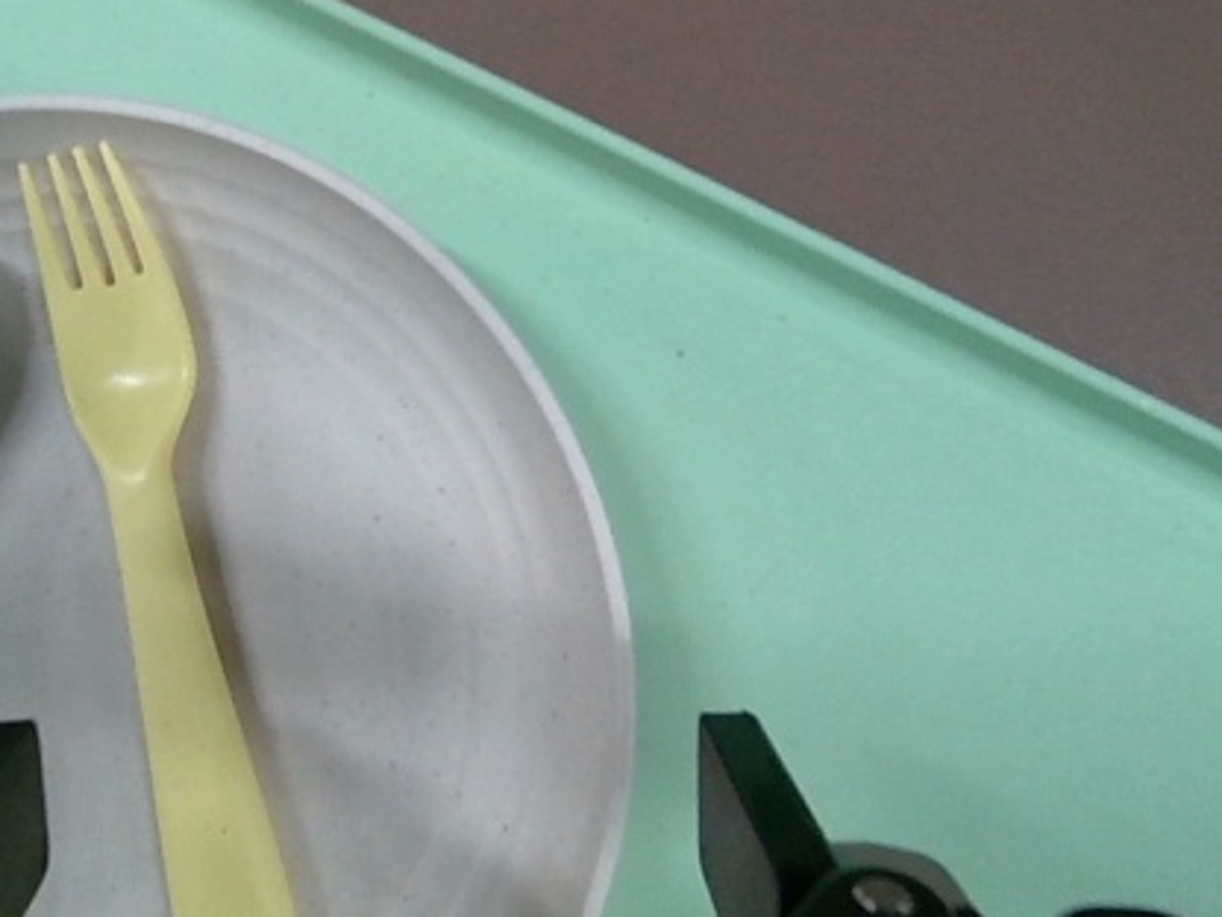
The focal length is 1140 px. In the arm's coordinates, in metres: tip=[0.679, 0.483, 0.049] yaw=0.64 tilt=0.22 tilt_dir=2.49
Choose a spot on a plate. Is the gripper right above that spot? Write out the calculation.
Plate: pixel (398, 530)
Where the gripper would land: (400, 682)
Error right in the image ≈ 0.000 m
Error up in the image ≈ 0.027 m
Image right, in the arm's axes = (cos(yaw), sin(yaw)) = (cos(0.64), sin(0.64)) = (0.802, 0.597)
Image up, in the arm's axes = (-sin(yaw), cos(yaw)) = (-0.597, 0.802)
Move = error right * image right + error up * image up = 0.000 * (0.802, 0.597) + 0.027 * (-0.597, 0.802) = (-0.016, 0.022) m
Target = tip + move = (0.679, 0.483) + (-0.016, 0.022) = (0.663, 0.505) m
Length of the move = sqrt((-0.016)^2 + 0.022^2) = 0.027 m
Lined up (within 0.02 m)? 0.027 >= 0.02, so no
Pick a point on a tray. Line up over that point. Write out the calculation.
Tray: pixel (1050, 633)
Where the gripper would land: (400, 682)
Error right in the image ≈ 0.118 m
Error up in the image ≈ 0.006 m
Image right, in the arm's axes = (cos(yaw), sin(yaw)) = (cos(0.64), sin(0.64)) = (0.802, 0.597)
Image up, in the arm's axes = (-sin(yaw), cos(yaw)) = (-0.597, 0.802)
Move = error right * image right + error up * image up = 0.118 * (0.802, 0.597) + 0.006 * (-0.597, 0.802) = (0.091, 0.075) m
Target = tip + move = (0.679, 0.483) + (0.091, 0.075) = (0.770, 0.558) m
Length of the move = sqrt(0.091^2 + 0.075^2) = 0.118 m
Lined up to begin with (within 0.02 m)? 0.118 >= 0.02, so no
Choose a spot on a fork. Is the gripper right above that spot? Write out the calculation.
Fork: pixel (118, 310)
Where the gripper would land: (400, 682)
Error right in the image ≈ -0.045 m
Error up in the image ≈ 0.066 m
Image right, in the arm's axes = (cos(yaw), sin(yaw)) = (cos(0.64), sin(0.64)) = (0.802, 0.597)
Image up, in the arm's axes = (-sin(yaw), cos(yaw)) = (-0.597, 0.802)
Move = error right * image right + error up * image up = -0.045 * (0.802, 0.597) + 0.066 * (-0.597, 0.802) = (-0.075, 0.026) m
Target = tip + move = (0.679, 0.483) + (-0.075, 0.026) = (0.604, 0.509) m
Length of the move = sqrt((-0.075)^2 + 0.026^2) = 0.079 m
Lined up (within 0.02 m)? 0.079 >= 0.02, so no
